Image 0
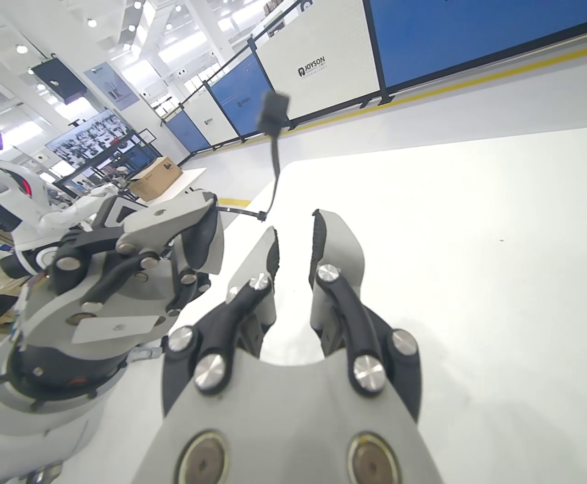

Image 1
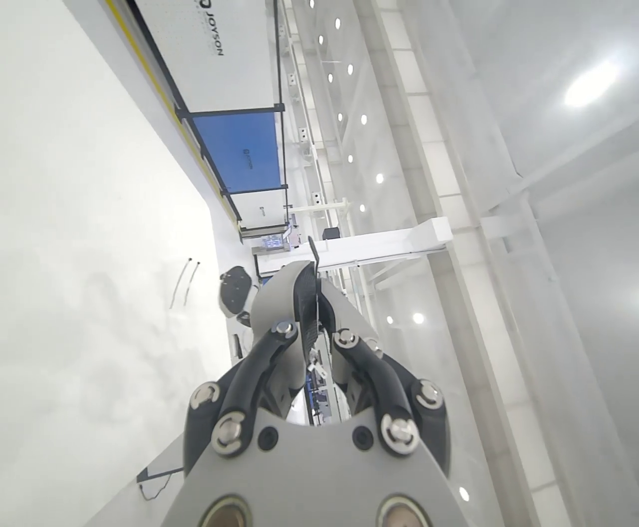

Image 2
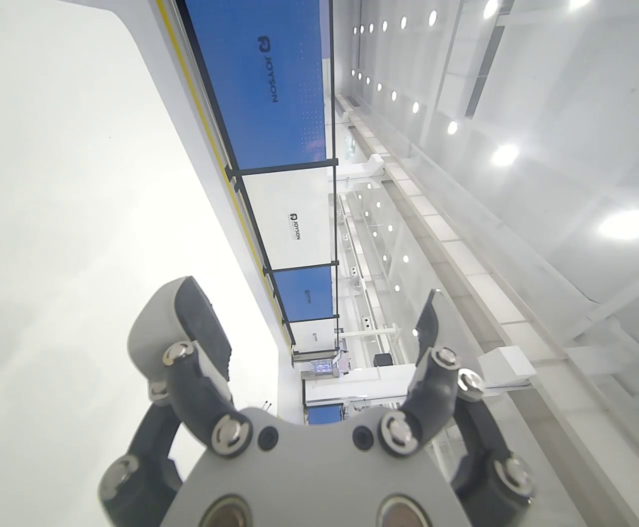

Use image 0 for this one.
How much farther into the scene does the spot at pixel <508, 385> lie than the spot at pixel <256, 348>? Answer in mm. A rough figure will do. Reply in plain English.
Close to 93 mm.
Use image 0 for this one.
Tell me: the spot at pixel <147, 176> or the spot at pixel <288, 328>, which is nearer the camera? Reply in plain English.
I'd say the spot at pixel <288, 328>.
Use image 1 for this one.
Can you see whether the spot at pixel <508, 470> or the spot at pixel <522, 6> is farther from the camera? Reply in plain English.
Looks like the spot at pixel <508, 470>.
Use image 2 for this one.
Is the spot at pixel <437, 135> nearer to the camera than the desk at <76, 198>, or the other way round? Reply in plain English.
The desk at <76, 198>, by the look of it.
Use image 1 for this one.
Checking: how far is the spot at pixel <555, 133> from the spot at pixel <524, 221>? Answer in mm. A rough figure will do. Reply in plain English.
The distance is about 812 mm.
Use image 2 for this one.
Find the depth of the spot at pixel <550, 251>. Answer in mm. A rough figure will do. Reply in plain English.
Close to 2633 mm.
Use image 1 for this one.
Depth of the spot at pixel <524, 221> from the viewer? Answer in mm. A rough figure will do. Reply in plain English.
That's 2372 mm.
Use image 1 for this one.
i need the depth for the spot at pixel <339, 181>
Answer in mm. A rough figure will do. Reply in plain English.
About 5126 mm.
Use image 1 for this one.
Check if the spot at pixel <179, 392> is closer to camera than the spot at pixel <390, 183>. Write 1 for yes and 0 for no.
1
